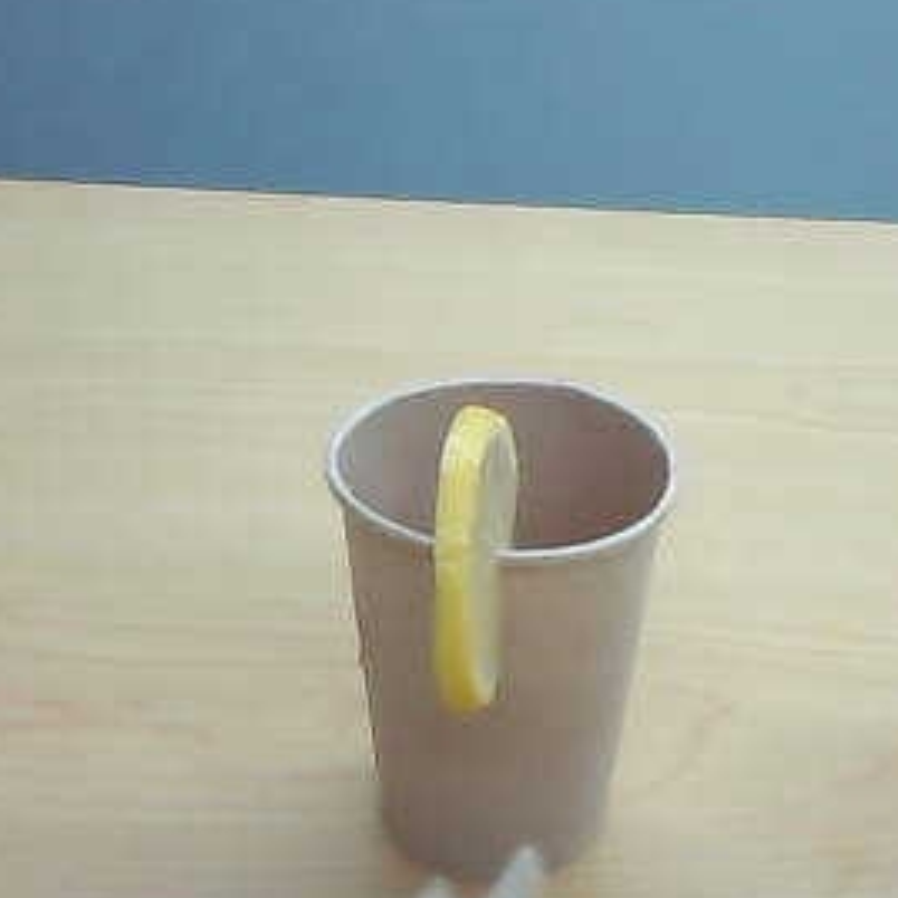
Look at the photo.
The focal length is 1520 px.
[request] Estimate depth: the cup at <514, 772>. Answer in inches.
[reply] 12.5 in
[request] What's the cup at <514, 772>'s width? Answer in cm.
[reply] 6.0 cm
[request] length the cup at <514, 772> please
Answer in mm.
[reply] 110 mm
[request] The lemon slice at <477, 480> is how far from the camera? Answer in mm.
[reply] 270 mm
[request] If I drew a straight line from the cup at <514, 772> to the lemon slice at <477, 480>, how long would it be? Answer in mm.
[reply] 79 mm
